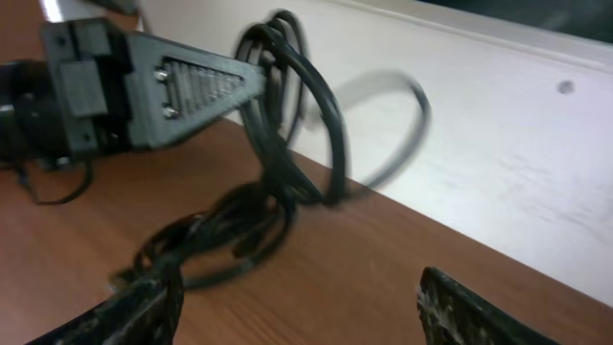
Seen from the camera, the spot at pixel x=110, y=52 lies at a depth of 153 millimeters.
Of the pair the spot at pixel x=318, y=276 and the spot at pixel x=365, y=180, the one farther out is the spot at pixel x=365, y=180.
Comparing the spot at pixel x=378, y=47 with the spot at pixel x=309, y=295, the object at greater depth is the spot at pixel x=378, y=47.
